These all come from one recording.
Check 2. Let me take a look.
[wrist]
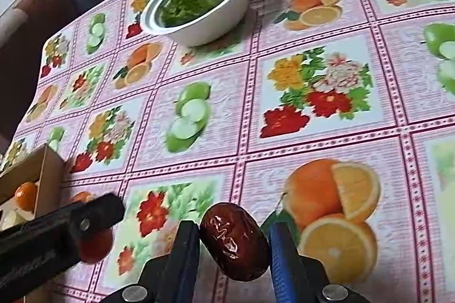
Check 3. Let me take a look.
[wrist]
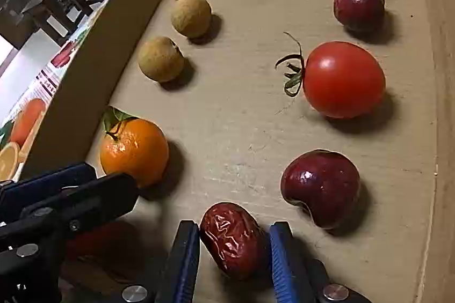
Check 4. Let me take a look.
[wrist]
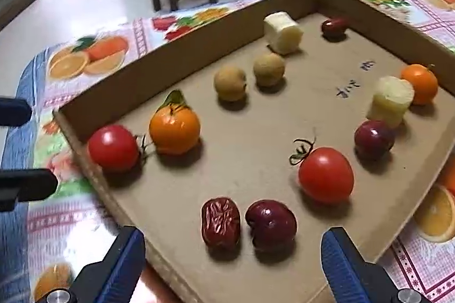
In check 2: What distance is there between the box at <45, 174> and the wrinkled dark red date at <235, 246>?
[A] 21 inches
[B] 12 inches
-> [B]
